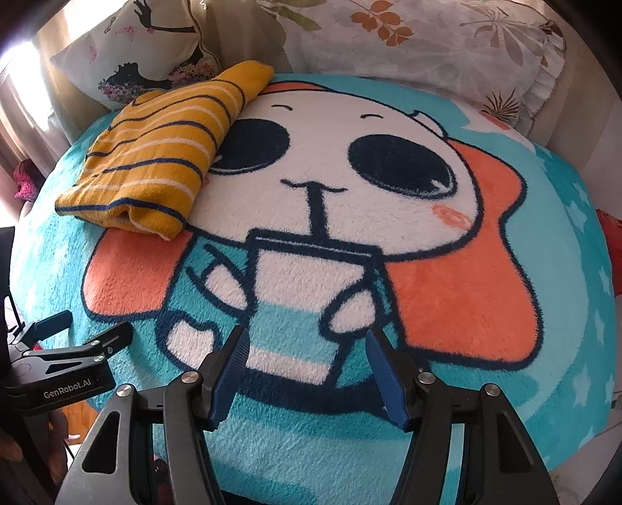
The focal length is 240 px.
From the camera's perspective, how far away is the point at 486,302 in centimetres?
14.1

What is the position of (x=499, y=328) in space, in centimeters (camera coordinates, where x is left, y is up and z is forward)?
(-14.4, -4.6, 13.2)

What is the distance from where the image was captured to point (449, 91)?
0.245 meters

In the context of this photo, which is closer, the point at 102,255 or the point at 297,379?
the point at 297,379

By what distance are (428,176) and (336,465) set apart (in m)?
0.240

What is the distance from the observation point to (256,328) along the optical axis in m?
0.145

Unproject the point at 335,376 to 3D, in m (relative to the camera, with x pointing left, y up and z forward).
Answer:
(-0.017, -0.065, 0.131)

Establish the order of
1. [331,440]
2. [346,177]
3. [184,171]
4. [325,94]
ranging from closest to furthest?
1. [331,440]
2. [184,171]
3. [346,177]
4. [325,94]

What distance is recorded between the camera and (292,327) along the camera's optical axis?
14.5 centimetres

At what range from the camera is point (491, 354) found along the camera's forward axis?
0.413 feet

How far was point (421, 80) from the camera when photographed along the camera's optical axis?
0.248 m

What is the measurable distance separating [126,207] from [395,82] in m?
0.387

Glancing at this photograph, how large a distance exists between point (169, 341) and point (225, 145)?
0.199m

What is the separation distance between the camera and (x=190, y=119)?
16.1 centimetres

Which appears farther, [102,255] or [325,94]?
[325,94]

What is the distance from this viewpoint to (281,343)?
141mm

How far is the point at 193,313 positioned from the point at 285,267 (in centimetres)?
7.3

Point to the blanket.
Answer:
(575, 272)
